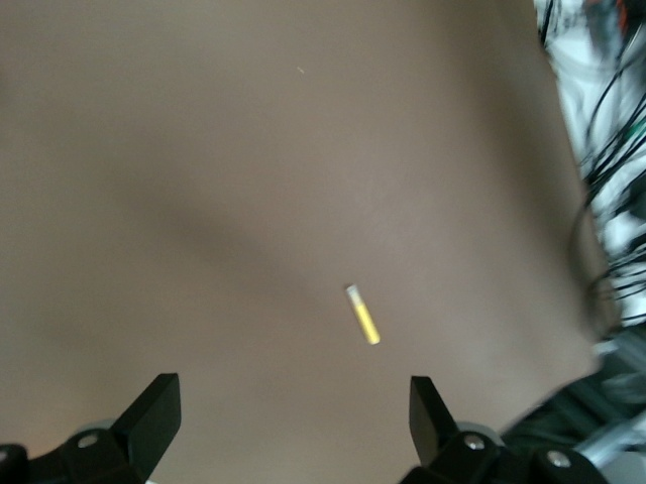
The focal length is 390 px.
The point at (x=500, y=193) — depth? That's 63.1 centimetres.
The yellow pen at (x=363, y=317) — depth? That's 65.6 centimetres.
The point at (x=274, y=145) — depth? That's 48.5 centimetres.
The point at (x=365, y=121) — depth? That's 50.7 centimetres.
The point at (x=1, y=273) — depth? That's 45.2 centimetres.
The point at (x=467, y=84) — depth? That's 52.8 centimetres.
